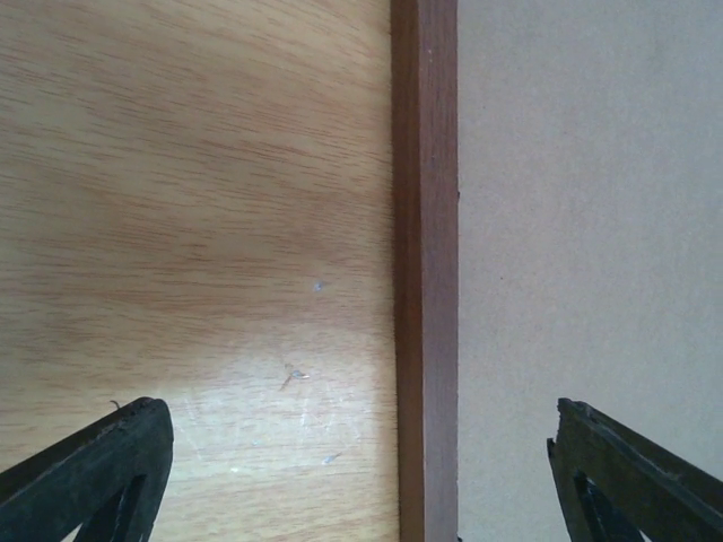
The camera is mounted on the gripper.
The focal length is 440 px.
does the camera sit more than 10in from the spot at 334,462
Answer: No.
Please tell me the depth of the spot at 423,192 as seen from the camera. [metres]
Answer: 0.144m.
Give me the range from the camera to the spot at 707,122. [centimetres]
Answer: 22.9cm.
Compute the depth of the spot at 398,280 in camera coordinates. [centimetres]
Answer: 15.6cm.
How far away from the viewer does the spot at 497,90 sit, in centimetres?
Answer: 16.6cm.
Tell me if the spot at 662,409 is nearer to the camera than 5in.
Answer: No.
